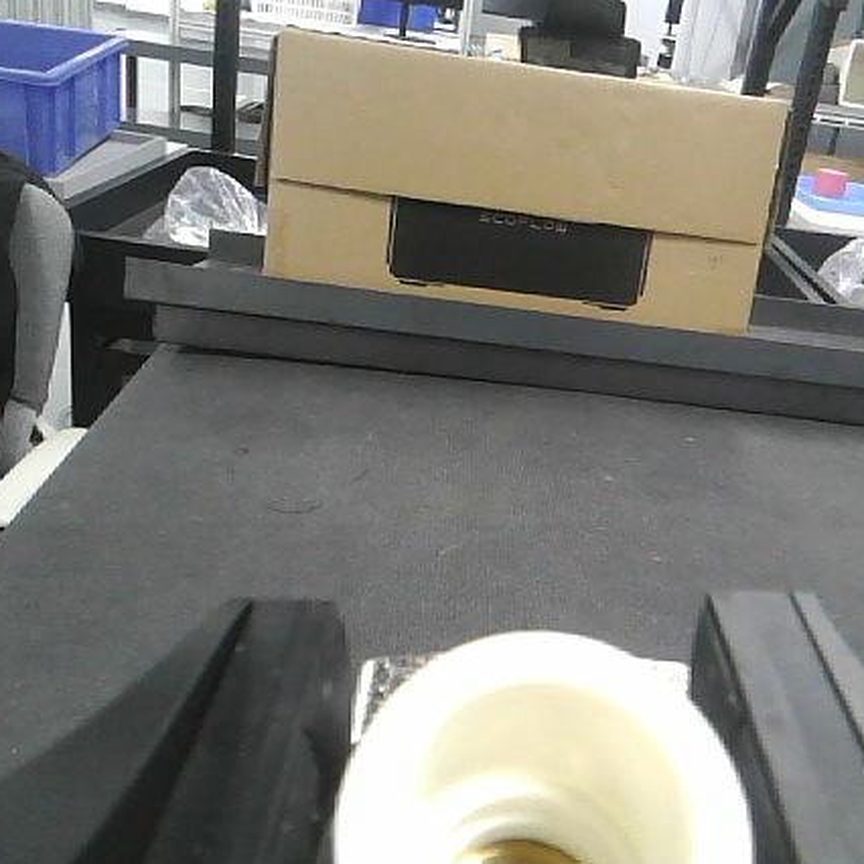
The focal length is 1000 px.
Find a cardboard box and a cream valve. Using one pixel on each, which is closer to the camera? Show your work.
Cardboard box: pixel (524, 175), depth ≈ 89.5 cm
Cream valve: pixel (544, 794), depth ≈ 9.5 cm
Depths: 9.5 < 89.5
Answer: cream valve
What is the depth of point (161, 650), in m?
0.547
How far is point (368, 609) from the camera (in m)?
0.604
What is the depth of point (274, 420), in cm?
82.4
